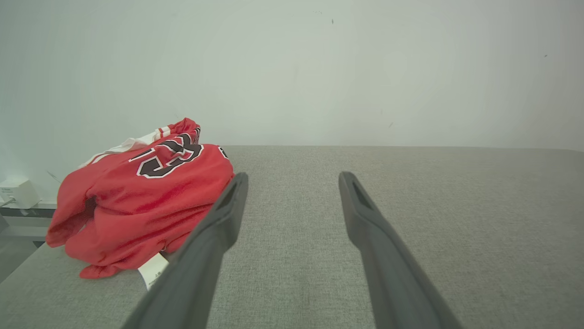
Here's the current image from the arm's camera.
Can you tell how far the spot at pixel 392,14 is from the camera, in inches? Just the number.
20.6
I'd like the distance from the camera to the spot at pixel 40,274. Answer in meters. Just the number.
0.221
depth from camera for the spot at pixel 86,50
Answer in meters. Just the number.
0.538
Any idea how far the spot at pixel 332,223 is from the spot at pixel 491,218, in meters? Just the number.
0.201
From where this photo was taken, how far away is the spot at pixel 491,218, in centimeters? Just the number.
27.3
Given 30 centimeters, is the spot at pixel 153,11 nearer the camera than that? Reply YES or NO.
NO
